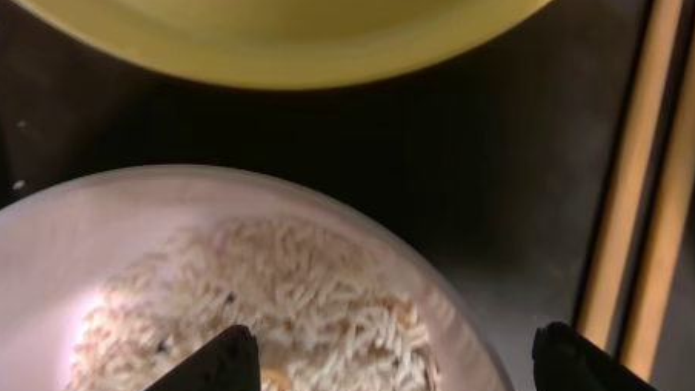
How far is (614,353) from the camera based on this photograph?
0.130 meters

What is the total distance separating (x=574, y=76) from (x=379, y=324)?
80 mm

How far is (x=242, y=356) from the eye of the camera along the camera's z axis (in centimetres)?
9.2

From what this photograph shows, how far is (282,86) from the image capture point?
0.108 metres

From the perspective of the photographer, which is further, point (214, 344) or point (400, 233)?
point (400, 233)

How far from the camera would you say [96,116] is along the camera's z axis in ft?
0.423

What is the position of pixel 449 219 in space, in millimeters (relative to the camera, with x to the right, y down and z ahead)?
(27, 6, 128)

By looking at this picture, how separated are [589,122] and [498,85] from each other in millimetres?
26

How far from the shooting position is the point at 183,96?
0.127 metres

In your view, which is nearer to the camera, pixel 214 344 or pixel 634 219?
pixel 214 344

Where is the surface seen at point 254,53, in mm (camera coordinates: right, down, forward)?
(-21, -33, 115)

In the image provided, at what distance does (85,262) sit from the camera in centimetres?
12.3

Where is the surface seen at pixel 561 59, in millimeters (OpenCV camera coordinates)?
(55, -35, 121)

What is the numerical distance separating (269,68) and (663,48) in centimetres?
9.6

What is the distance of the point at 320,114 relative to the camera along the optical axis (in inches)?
4.97

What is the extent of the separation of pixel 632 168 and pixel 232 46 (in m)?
0.102

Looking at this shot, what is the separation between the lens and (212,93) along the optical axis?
127mm

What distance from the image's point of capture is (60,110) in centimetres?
12.9

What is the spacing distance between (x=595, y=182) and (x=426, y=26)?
6.0 cm

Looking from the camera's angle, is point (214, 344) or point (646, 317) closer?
point (214, 344)

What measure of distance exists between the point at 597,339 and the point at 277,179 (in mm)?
93
